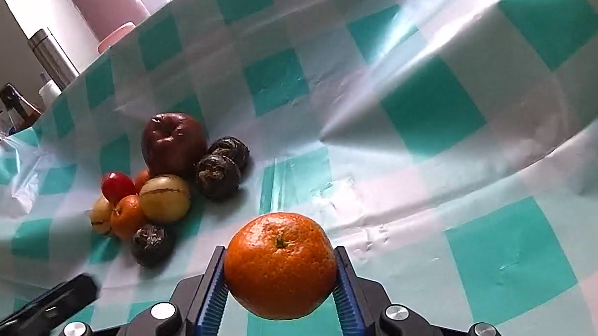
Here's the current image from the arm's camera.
Find a steel flask and give the pixel. Don't guess: give unknown if it isn't shown.
Answer: <50, 58>
How wide should I open the fingers to get around the mandarin at <281, 264> (cm)? A rough figure will do. Don't guess: give unknown if it isn't shown.
Answer: 4
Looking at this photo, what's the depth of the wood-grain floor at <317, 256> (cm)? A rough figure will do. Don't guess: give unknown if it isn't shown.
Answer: unknown
